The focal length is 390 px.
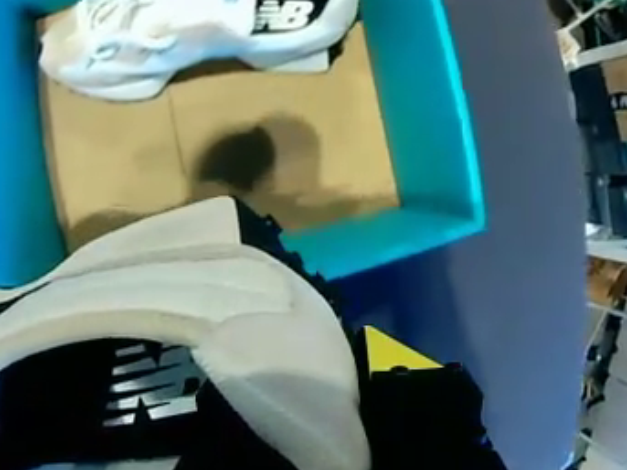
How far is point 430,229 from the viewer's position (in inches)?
11.19

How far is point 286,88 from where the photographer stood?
359 mm

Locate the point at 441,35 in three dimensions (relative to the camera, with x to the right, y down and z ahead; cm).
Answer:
(9.4, -14.6, 24.6)

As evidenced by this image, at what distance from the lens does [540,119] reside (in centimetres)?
43.7

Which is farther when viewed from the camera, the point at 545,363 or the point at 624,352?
the point at 624,352

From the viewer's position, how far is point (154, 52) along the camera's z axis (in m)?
0.252

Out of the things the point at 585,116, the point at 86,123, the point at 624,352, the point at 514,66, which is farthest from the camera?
the point at 624,352

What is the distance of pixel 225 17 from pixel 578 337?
26.33 inches

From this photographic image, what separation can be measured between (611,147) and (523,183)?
3.451 ft

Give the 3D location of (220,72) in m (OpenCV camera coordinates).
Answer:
(-0.093, -0.155, 0.342)

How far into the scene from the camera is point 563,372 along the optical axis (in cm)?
52.4

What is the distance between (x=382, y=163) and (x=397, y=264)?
11.2cm

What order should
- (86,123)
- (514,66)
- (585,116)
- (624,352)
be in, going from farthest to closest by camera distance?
(624,352)
(585,116)
(514,66)
(86,123)

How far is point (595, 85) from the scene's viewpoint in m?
1.030

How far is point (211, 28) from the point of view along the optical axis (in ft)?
0.753

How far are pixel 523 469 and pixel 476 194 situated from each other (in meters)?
0.615

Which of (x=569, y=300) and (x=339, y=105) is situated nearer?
(x=339, y=105)

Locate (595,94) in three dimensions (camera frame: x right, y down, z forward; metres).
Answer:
(1.015, -0.481, 1.048)

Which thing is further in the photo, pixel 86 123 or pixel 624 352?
pixel 624 352

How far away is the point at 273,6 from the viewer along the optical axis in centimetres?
30.1

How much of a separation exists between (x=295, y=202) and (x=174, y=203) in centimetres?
11.8

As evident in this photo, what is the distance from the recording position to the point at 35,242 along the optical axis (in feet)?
0.901

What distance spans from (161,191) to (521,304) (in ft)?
1.542
